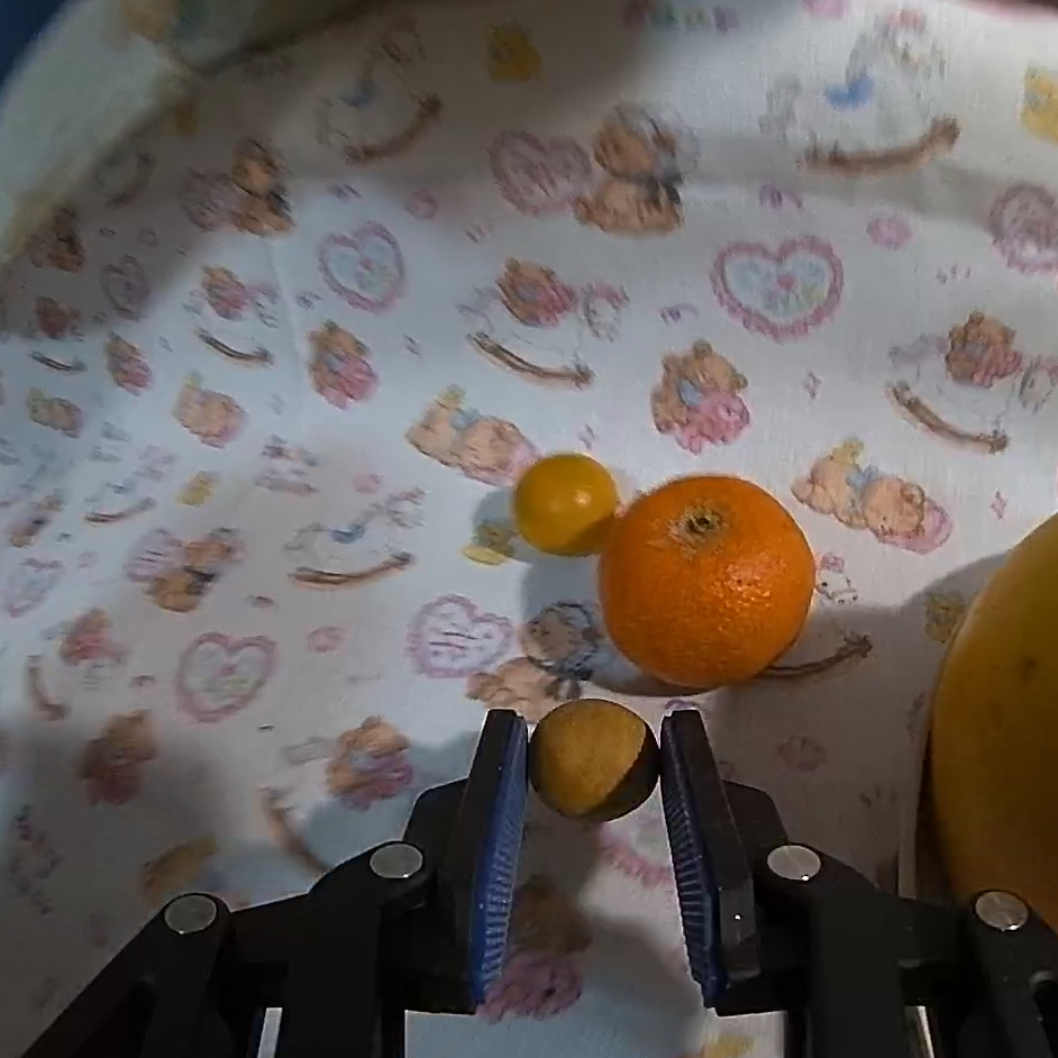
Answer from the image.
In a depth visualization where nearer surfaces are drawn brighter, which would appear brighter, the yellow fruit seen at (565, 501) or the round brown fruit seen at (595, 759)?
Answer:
The round brown fruit.
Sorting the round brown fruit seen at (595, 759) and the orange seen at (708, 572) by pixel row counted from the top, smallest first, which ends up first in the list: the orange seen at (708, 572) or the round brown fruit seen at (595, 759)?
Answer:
The orange.
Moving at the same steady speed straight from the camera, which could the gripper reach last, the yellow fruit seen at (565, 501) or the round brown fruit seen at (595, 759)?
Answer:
The yellow fruit.
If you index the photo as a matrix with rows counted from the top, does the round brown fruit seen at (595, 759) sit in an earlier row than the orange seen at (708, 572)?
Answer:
No.
